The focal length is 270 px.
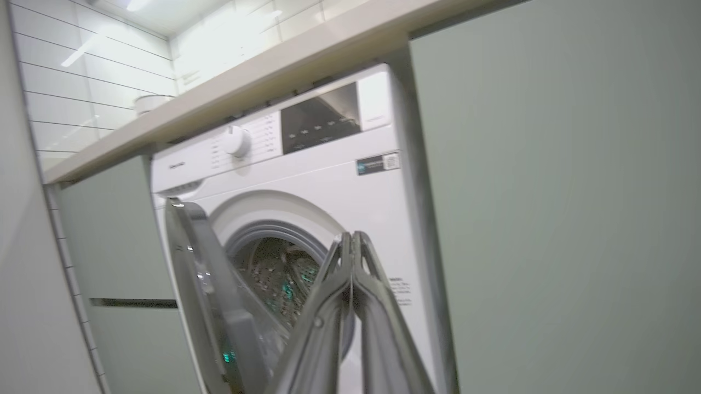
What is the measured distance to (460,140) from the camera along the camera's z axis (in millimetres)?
377

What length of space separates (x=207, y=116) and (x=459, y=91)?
0.498 m

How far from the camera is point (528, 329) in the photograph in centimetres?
38.3

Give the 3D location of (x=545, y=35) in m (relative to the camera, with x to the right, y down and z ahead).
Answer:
(0.239, -0.229, 0.319)

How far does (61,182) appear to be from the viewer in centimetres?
86.1

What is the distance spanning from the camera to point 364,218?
1.436 feet

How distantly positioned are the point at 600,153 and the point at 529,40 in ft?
0.545

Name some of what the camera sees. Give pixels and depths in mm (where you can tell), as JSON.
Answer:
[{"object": "steel drum", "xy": [274, 274]}, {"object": "washing machine", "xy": [307, 175], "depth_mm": 470}, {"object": "countertop", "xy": [246, 81], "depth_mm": 477}]

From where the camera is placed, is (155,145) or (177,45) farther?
(177,45)

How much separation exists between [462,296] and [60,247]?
4.281 ft

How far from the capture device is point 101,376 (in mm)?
955

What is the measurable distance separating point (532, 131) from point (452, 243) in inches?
7.22

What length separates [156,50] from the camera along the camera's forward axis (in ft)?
4.469

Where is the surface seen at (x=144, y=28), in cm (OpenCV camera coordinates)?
(-107.0, -98.8, 131.0)

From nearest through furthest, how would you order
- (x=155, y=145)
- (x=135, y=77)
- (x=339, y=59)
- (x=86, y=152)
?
(x=339, y=59) < (x=155, y=145) < (x=86, y=152) < (x=135, y=77)

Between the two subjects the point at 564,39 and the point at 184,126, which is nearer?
the point at 564,39

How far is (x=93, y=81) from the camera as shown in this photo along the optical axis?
1.099 m

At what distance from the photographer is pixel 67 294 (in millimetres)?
899
